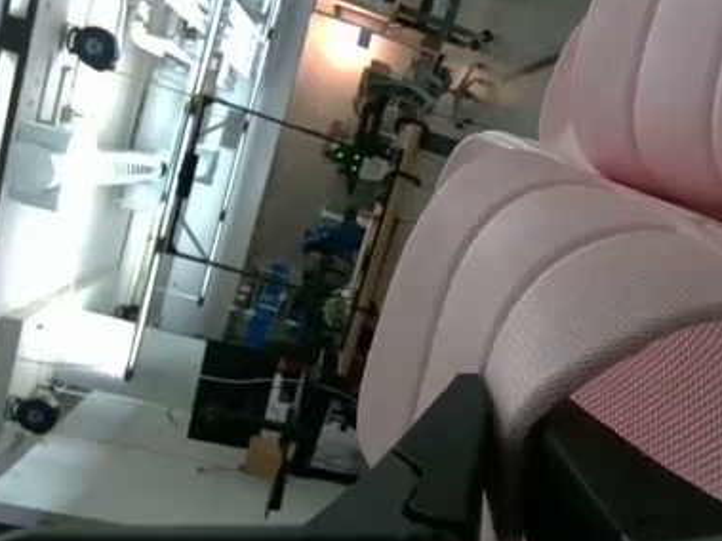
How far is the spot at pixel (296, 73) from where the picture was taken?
Looking through the camera, the spot at pixel (296, 73) is about 14.8 feet away.
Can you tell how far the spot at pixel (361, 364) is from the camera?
The depth at the spot at pixel (361, 364) is 10.0 feet.
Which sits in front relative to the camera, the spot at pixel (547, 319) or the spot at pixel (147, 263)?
When the spot at pixel (547, 319) and the spot at pixel (147, 263) are compared by distance to the camera, the closer is the spot at pixel (547, 319).
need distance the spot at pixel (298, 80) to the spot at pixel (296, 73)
The estimated distance from the spot at pixel (296, 73) to the spot at pixel (298, 80) is 0.2 feet.
